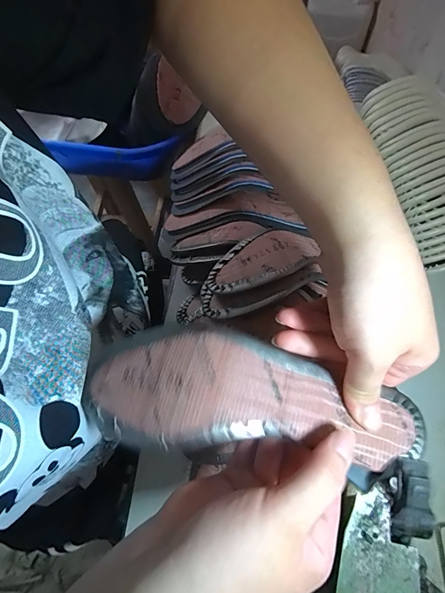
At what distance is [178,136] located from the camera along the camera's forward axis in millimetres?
554

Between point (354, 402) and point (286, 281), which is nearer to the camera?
point (354, 402)

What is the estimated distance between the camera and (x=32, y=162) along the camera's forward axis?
0.727 feet

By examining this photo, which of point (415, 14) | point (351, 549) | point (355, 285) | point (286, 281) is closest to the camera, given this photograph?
point (355, 285)

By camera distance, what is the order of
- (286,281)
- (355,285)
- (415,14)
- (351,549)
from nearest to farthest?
(355,285)
(351,549)
(286,281)
(415,14)

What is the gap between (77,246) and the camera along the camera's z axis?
277mm

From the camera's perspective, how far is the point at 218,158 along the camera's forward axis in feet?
1.56

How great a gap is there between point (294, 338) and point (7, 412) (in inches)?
6.68

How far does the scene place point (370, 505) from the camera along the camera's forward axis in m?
0.20

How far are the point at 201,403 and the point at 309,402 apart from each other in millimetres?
67

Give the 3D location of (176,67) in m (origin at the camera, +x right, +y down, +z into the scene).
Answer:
(-0.032, -0.161, 0.238)

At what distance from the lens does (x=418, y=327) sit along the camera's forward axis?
177 mm

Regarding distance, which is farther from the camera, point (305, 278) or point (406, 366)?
point (305, 278)

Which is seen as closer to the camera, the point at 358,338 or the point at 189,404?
the point at 358,338

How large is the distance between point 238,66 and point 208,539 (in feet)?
0.79

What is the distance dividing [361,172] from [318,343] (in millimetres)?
108

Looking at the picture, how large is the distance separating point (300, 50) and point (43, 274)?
0.20 metres

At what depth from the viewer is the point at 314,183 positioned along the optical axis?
0.585 ft

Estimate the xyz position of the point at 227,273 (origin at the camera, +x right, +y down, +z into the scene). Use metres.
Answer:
(0.005, -0.024, 0.354)

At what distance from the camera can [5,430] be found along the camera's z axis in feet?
0.57

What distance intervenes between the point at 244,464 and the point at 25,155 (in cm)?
24.4

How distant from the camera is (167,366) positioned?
214mm

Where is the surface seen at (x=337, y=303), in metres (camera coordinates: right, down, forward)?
(0.063, 0.004, 0.185)
